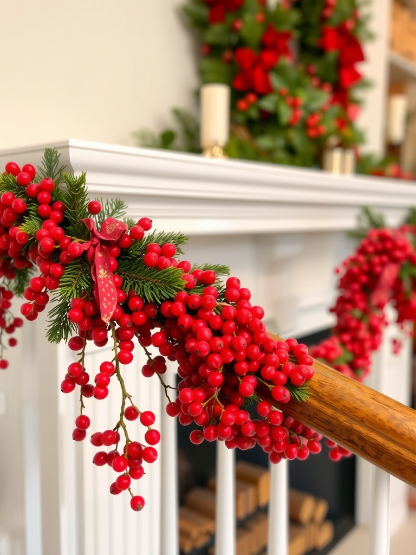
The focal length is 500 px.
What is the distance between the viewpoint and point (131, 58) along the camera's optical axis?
106 cm

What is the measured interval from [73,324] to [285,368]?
22cm

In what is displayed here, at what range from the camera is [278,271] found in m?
1.31

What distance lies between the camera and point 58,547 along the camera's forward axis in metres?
0.79

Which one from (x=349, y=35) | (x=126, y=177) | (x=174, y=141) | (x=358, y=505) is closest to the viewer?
(x=126, y=177)

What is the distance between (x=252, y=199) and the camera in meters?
0.94

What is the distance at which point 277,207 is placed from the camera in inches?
41.6

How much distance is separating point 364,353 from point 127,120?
2.39 feet

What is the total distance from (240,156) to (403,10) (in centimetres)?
142

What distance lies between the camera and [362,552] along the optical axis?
1.66m

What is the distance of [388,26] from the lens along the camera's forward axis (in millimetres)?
1856

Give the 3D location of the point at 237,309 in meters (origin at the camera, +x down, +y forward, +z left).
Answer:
(0.03, 0.49, -0.03)

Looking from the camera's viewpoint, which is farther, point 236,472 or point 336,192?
point 236,472

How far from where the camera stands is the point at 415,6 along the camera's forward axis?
229 centimetres

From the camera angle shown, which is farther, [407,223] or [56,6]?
[407,223]

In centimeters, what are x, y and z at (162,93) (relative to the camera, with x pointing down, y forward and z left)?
(-42, 114, 10)

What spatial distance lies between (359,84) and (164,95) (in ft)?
2.41

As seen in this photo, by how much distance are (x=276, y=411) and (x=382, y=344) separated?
1248 millimetres

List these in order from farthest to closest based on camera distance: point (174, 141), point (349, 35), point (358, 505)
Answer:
1. point (358, 505)
2. point (349, 35)
3. point (174, 141)

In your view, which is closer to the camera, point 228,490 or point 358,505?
point 228,490

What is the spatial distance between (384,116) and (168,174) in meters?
1.47

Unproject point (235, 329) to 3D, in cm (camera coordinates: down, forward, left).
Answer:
(5, 48, -3)

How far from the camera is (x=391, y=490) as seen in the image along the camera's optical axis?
5.82 feet
